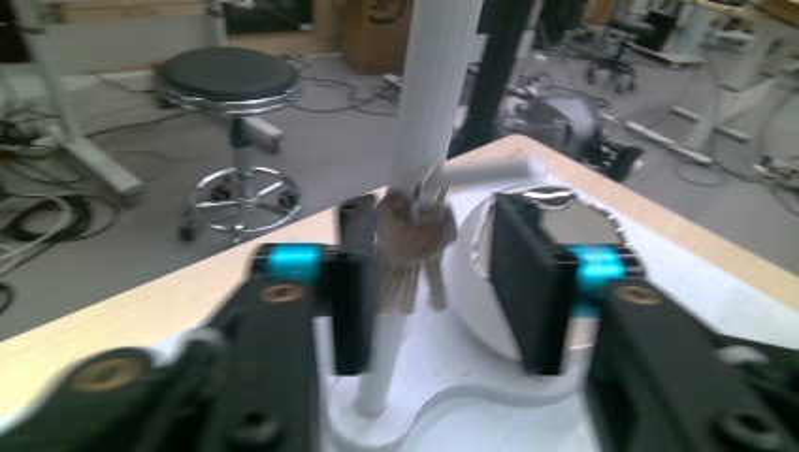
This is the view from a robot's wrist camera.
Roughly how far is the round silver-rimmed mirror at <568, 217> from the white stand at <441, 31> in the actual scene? Straight line: 23.2cm.
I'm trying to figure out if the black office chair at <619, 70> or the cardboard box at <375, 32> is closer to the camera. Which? It's the cardboard box.
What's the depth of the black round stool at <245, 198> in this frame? Estimated at 130.2cm.
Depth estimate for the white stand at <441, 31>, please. About 12.0cm.
